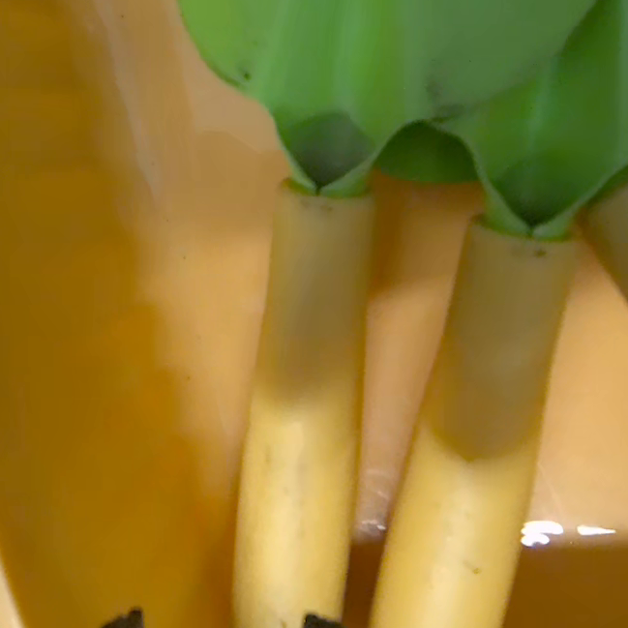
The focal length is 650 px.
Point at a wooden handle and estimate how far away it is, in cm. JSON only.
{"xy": [299, 472], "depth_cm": 11.9}
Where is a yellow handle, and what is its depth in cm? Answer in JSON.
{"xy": [461, 508], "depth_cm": 11.2}
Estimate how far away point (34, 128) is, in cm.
12.4
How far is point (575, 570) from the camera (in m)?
0.135
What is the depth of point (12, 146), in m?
0.119
